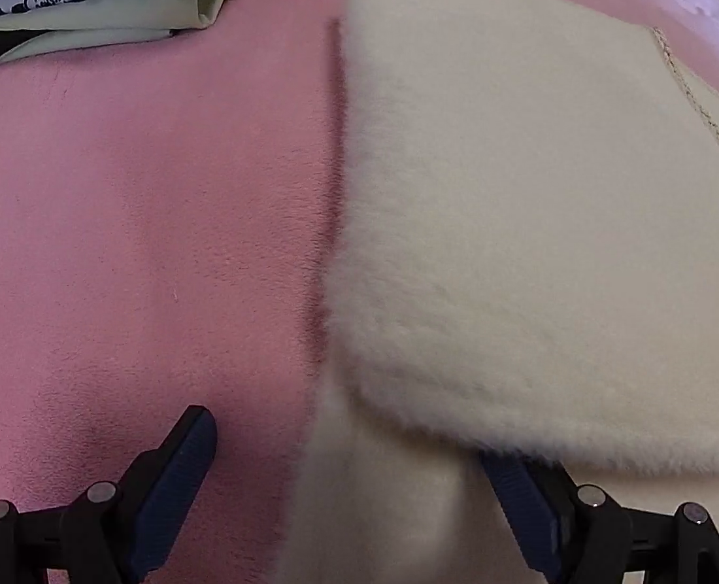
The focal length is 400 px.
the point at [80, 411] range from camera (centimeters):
10
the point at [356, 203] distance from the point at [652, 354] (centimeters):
11
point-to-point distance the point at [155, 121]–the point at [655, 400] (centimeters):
21
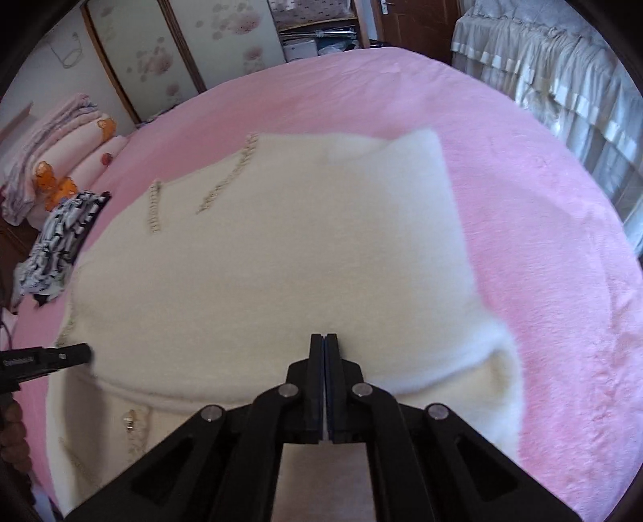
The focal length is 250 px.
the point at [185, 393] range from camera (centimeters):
13
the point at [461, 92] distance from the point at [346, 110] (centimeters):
23
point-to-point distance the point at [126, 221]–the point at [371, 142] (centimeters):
37
